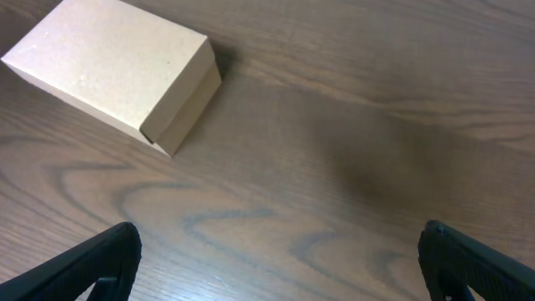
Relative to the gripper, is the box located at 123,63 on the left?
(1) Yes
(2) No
(1)
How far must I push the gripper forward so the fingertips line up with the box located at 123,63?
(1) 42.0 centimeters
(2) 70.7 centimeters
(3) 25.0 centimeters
(3)
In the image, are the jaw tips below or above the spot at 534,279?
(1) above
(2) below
(1)
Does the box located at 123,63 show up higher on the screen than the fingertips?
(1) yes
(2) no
(1)
